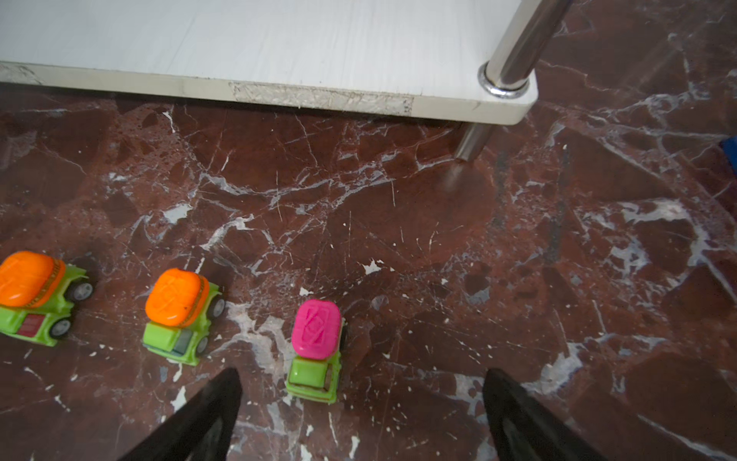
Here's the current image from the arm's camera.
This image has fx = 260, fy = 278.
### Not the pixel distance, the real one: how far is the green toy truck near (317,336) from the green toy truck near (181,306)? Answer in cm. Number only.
8

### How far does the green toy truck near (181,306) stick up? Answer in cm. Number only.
4

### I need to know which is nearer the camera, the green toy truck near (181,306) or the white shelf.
green toy truck

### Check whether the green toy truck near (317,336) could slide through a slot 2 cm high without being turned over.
no

